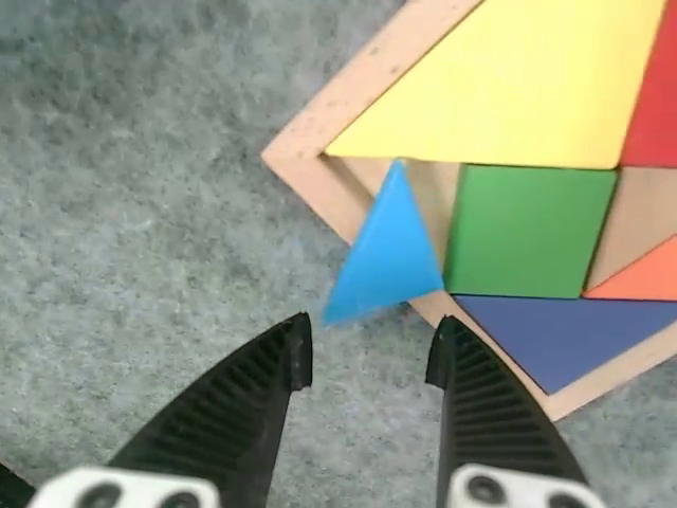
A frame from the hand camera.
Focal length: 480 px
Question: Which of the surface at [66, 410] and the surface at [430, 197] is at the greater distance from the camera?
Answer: the surface at [66, 410]

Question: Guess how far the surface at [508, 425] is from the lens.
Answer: 89 mm

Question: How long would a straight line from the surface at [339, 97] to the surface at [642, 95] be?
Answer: 70 mm

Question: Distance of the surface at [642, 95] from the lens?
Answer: 111 mm

